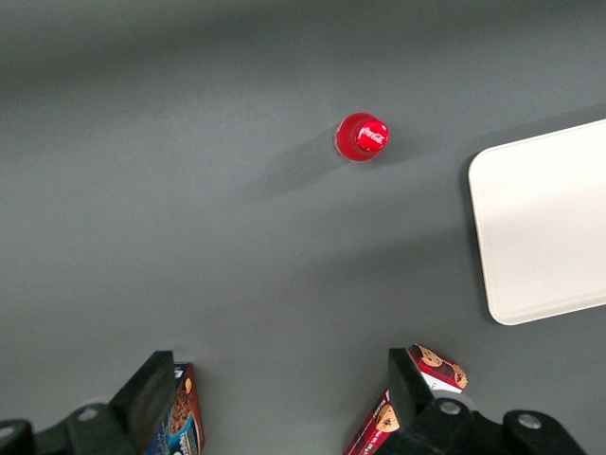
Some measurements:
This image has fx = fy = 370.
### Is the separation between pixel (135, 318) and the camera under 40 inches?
Yes.

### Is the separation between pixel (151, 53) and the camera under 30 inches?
Yes.

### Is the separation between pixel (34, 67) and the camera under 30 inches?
Yes.

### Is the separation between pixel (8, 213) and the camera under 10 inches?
No.

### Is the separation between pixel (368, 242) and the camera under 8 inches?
No.

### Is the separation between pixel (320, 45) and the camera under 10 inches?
No.

